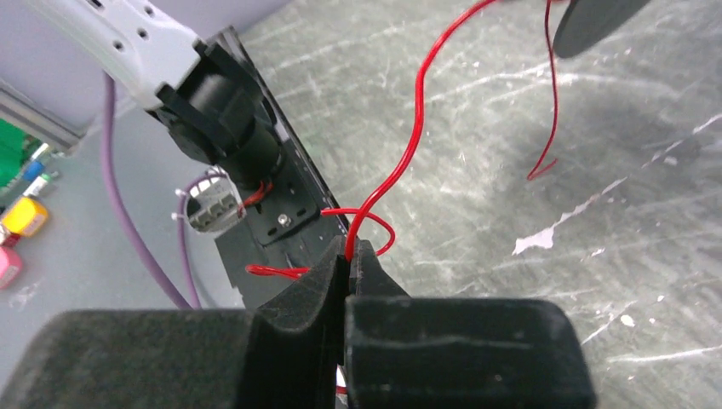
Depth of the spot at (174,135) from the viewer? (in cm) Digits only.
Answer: 30
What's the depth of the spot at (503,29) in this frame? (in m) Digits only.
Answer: 0.42
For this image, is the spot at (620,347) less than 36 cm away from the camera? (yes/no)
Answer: Yes
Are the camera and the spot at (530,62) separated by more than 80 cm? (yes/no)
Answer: No
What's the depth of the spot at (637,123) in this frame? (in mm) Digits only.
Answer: 327
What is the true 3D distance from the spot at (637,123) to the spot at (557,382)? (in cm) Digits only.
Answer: 38
